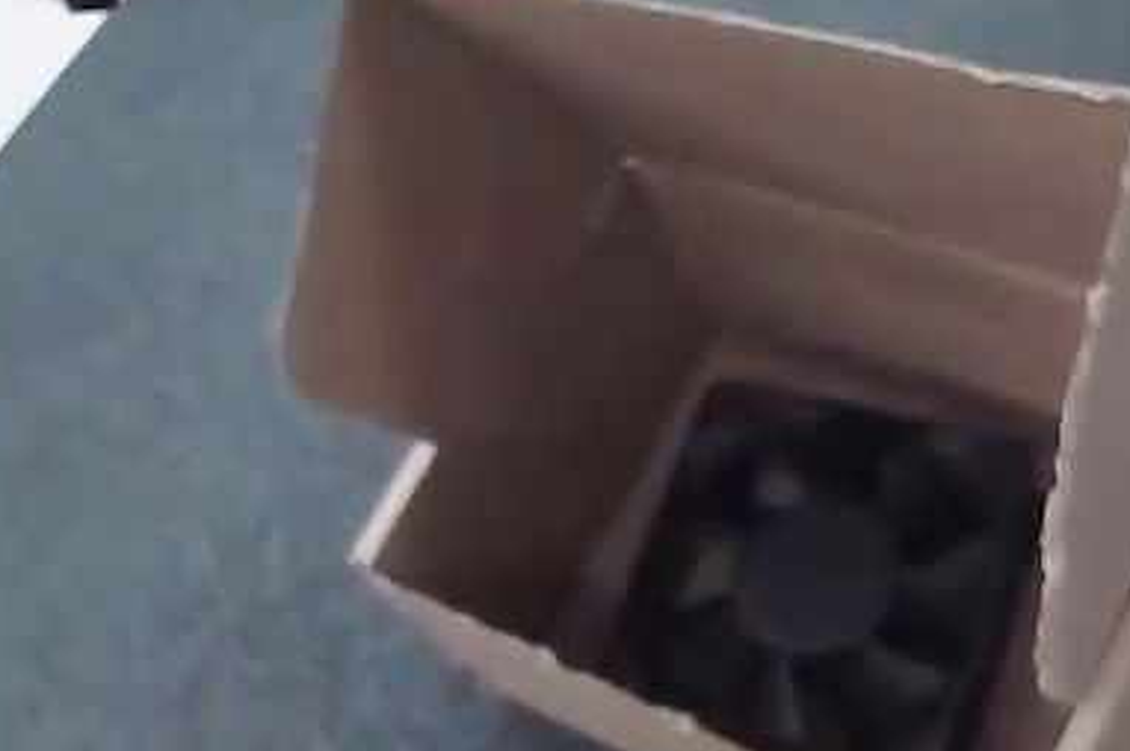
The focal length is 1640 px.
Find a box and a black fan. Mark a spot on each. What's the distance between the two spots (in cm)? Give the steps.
Box: at (593, 205), depth ≈ 39.6 cm
Black fan: at (835, 551), depth ≈ 40.7 cm
Gap across the image ≈ 10.6 cm
Depth gap = 40.7 − 39.6 = 1.1 cm
Distance = √(gap across the image² + depth gap²) = √(10.6² + 1.1²) = 10.7 cm
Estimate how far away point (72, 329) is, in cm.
56.2
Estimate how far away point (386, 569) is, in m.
0.374
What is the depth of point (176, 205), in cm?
57.2
